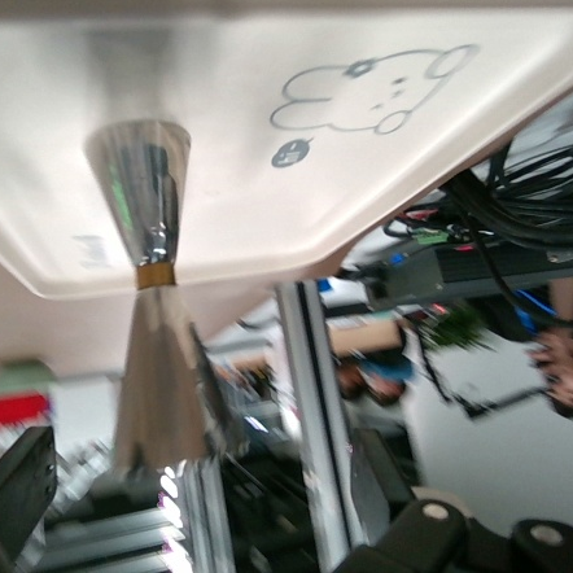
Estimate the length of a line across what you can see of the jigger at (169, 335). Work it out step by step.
True size ≈ 11.3 cm
Edge pixels: (151, 121), (180, 461)
Size in pixels = √((180 − 151)² + (461 − 121)²) = 341 px
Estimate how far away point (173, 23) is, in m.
0.12
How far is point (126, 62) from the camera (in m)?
0.14
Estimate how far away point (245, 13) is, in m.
0.12
